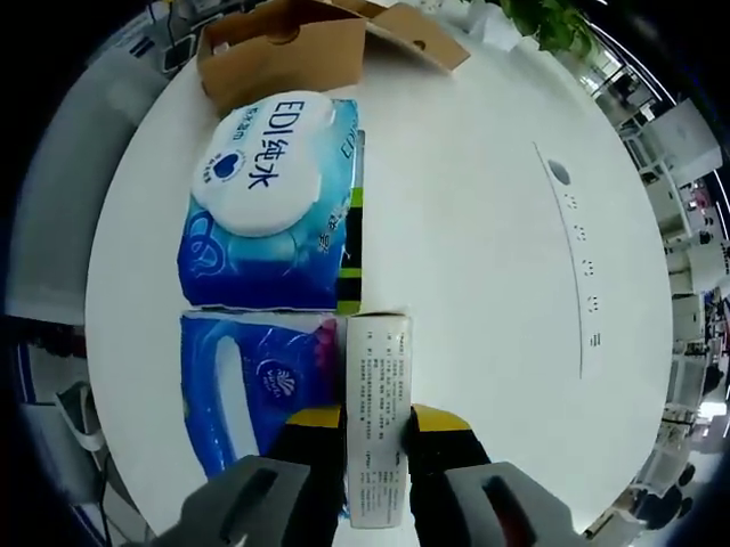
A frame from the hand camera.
the slim white printed carton seen at (378, 422) observed depth ... 3.5 in.
viewer distance to the spot at (309, 122) ... 4.1 in.
the spot at (463, 354) camera depth ... 6.6 in.
the spot at (395, 180) depth value ... 7.0 in.
